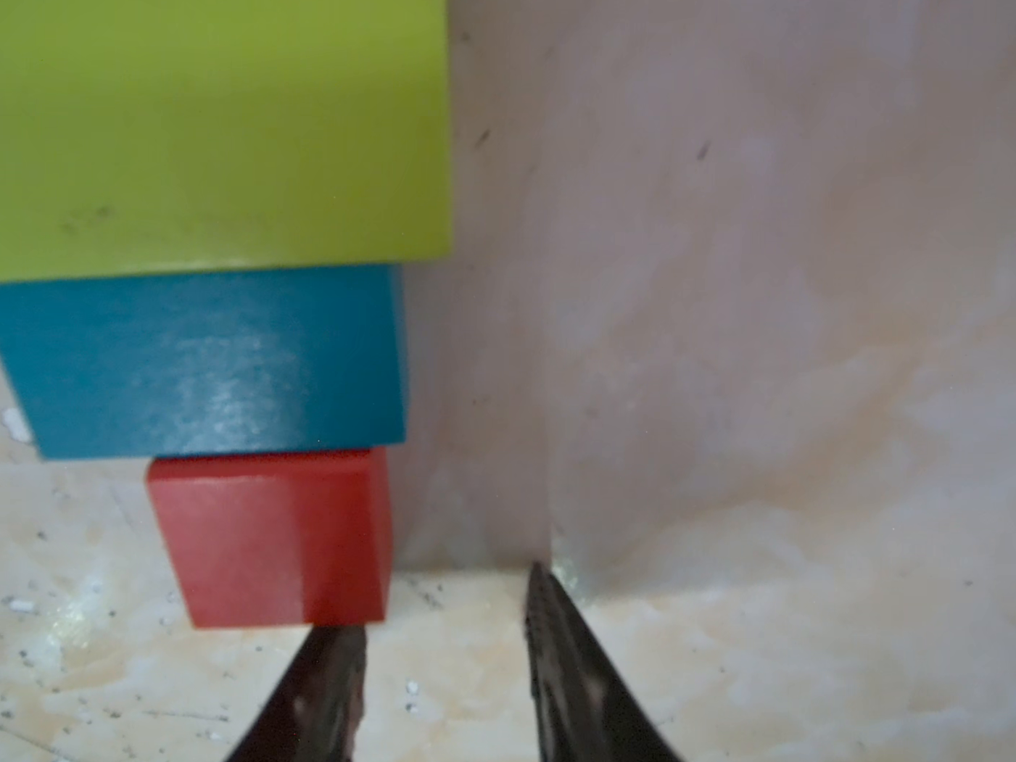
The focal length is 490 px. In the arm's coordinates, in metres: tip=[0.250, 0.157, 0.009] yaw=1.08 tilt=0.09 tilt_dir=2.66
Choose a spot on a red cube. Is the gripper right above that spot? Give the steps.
Red cube: at (276, 525)
Spot straight below the gripper: (450, 601)
Offset right in the image ≈ -0.024 m
Offset up in the image ≈ 0.035 m
Image right, in the arm's axes = (cos(yaw), sin(yaw)) = (cos(1.08), sin(1.08)) = (0.471, 0.882)
Image up, in the arm's axes = (-sin(yaw), cos(yaw)) = (-0.882, 0.471)
Move = offset right × image right + offset up × image up = -0.024 × (0.471, 0.882) + 0.035 × (-0.882, 0.471) = (-0.042, -0.005) m
Goal = tip + move = (0.250, 0.157) + (-0.042, -0.005) = (0.208, 0.152) m
Distance to move = √((-0.042)² + (-0.005)²) = 0.042 m
Lined up (within 0.02 m)? 0.042 ≥ 0.02, so no
